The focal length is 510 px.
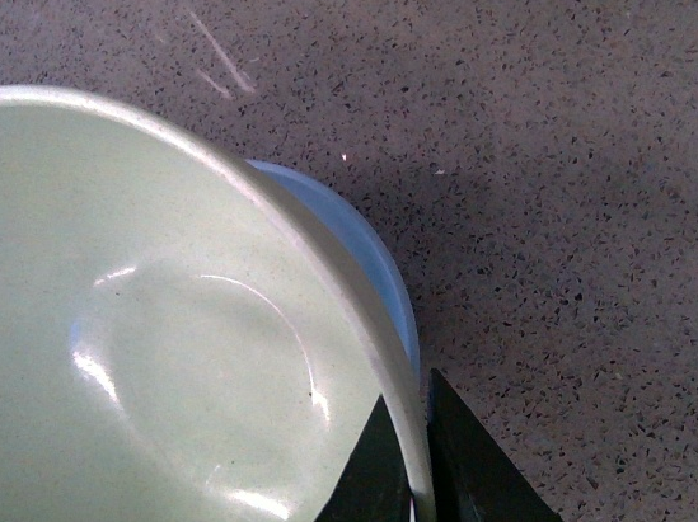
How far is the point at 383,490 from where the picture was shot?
0.07m

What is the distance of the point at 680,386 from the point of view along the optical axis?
0.569 feet

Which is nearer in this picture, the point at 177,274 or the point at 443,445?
the point at 443,445

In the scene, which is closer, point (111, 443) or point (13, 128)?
point (13, 128)

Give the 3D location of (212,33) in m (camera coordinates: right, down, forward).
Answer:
(-0.068, -0.115, 0.257)

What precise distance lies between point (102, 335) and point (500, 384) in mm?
138

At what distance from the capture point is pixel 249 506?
13.7 centimetres

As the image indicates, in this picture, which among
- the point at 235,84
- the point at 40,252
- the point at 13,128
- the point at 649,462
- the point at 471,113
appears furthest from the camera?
the point at 235,84

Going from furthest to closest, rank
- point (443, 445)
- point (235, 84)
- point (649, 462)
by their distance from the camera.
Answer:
point (235, 84)
point (649, 462)
point (443, 445)

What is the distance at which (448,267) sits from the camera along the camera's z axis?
0.20m

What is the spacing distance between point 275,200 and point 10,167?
0.07 metres

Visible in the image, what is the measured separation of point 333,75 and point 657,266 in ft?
0.52

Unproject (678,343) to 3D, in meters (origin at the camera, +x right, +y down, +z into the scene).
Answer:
(0.117, 0.029, 0.176)

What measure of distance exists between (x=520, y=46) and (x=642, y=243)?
0.10m

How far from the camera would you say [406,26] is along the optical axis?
0.23 meters

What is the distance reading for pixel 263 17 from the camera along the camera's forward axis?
9.84 inches

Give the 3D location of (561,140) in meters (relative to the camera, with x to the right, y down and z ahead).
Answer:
(0.084, -0.048, 0.199)

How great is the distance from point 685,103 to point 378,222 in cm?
12.6

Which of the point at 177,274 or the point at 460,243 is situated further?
the point at 460,243

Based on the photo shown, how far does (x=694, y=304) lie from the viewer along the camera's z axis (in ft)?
0.58

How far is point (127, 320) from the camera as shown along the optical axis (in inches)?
5.59

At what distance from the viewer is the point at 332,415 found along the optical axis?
128mm

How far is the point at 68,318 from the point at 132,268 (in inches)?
0.99
